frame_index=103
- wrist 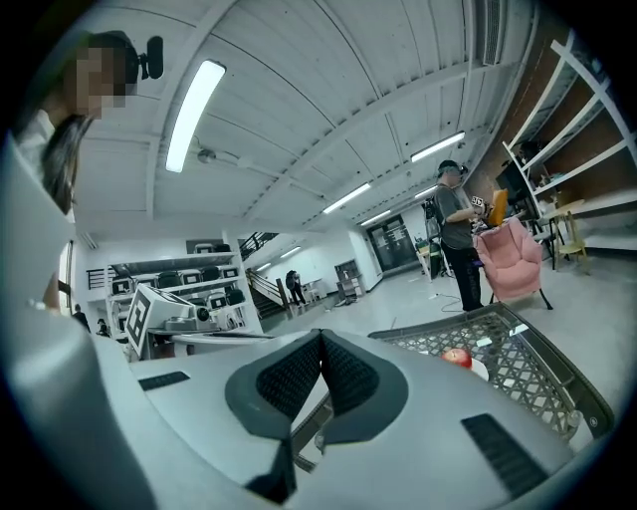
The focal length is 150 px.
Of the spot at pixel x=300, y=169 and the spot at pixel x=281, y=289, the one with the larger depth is the spot at pixel x=281, y=289.
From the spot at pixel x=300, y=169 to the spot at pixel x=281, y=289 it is 380 centimetres.
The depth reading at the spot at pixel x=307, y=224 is 477 centimetres.
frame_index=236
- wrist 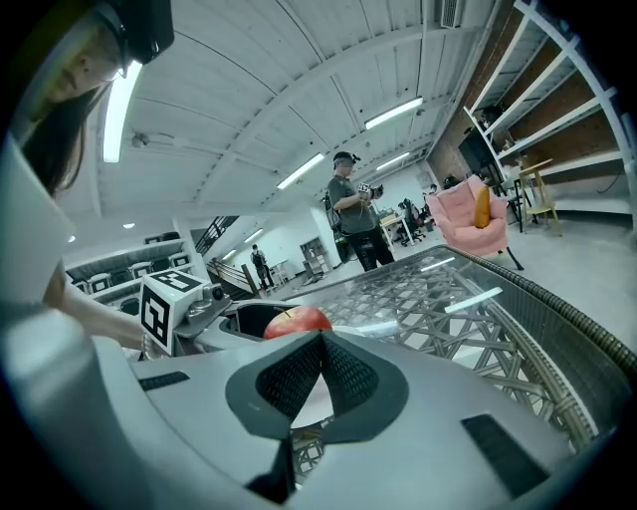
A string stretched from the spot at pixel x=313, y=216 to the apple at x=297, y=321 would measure 469 centimetres.
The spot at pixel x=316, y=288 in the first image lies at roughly 492 centimetres from the camera.
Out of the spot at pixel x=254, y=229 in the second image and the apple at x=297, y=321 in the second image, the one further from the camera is the spot at pixel x=254, y=229 in the second image.
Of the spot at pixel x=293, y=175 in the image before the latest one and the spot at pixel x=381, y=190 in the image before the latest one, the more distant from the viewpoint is the spot at pixel x=381, y=190 in the image before the latest one.
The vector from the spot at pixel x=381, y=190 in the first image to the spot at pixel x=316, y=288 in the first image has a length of 375 centimetres.
